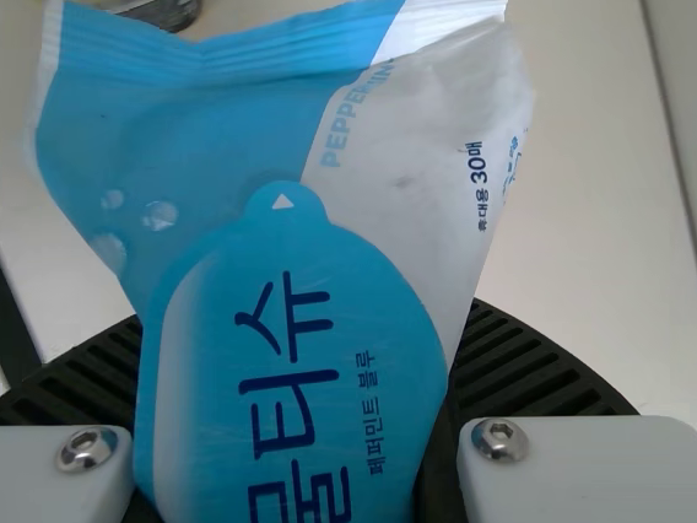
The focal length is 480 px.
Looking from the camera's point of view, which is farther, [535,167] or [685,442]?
[535,167]

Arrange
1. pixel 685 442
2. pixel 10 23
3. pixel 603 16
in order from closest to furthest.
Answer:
pixel 685 442, pixel 10 23, pixel 603 16

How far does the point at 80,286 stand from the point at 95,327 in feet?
0.060

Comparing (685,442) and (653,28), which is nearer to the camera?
(685,442)

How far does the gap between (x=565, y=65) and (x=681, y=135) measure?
0.219 ft

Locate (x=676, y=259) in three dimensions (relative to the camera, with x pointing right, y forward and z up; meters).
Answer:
(0.158, 0.227, 0.001)

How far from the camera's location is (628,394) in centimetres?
23.3

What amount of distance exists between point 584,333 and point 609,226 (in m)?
0.052

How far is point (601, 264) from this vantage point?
8.77 inches

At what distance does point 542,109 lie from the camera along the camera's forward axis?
0.212 m

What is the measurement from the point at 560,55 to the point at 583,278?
10.1 cm

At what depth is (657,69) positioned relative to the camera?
217 millimetres

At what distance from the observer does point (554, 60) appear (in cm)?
21.0

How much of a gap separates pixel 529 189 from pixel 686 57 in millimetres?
91

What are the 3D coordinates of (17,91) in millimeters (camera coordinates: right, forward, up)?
(-132, 193, 68)

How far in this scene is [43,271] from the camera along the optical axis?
7.90 inches

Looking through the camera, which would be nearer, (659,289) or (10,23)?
(10,23)

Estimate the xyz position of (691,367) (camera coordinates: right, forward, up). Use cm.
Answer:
(17.1, 23.4, -5.3)

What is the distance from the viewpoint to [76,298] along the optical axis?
203 millimetres

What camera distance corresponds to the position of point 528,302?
221mm

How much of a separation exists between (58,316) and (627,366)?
261 millimetres

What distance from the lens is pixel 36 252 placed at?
200 mm

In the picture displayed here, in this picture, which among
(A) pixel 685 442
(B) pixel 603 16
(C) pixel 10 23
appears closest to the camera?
(A) pixel 685 442
